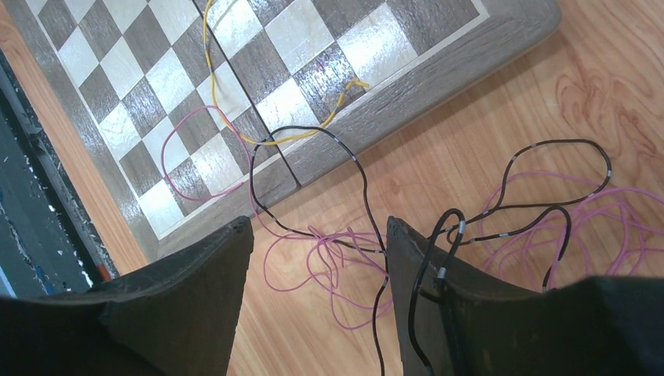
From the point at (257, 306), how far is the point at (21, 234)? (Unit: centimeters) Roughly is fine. approximately 27 centimeters
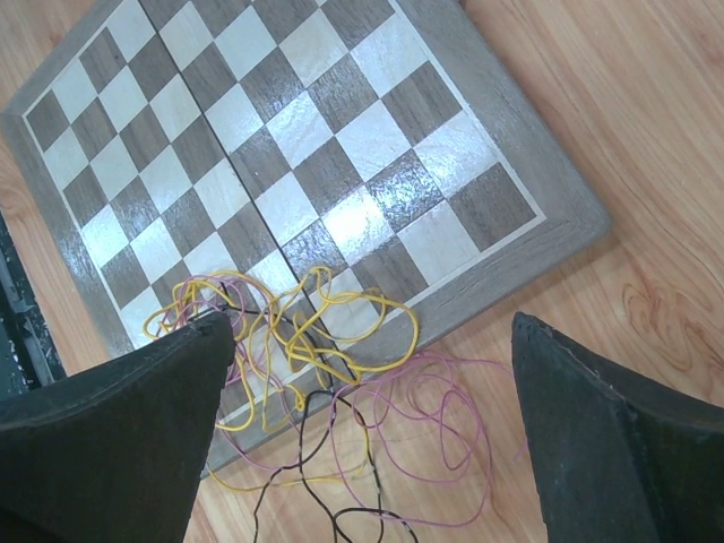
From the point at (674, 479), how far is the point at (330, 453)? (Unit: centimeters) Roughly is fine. approximately 25 centimeters
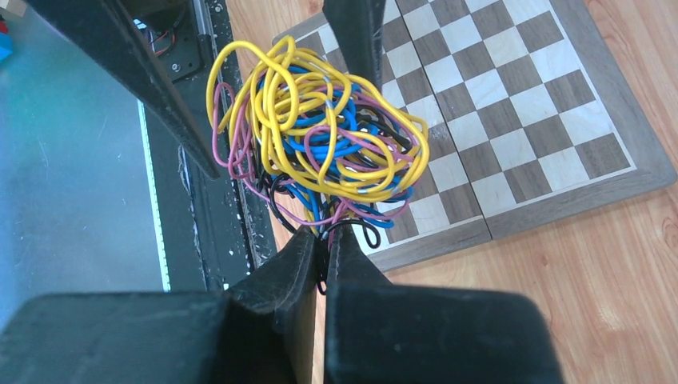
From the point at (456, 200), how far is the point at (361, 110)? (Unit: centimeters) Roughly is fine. approximately 24 centimeters
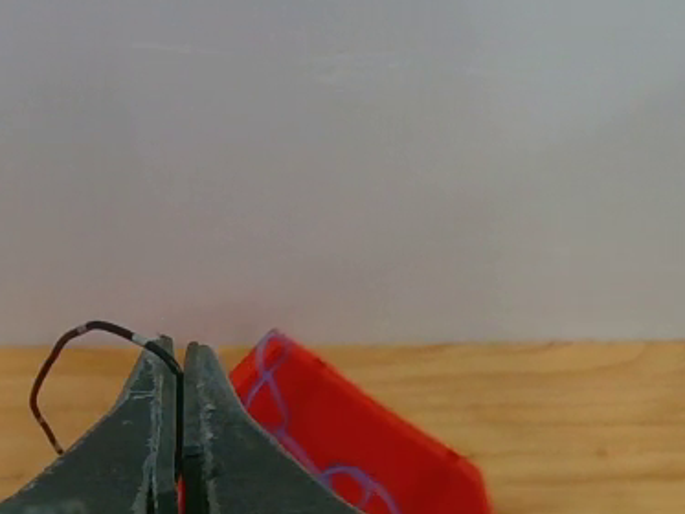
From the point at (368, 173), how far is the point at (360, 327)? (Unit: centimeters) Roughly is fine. approximately 15 centimeters
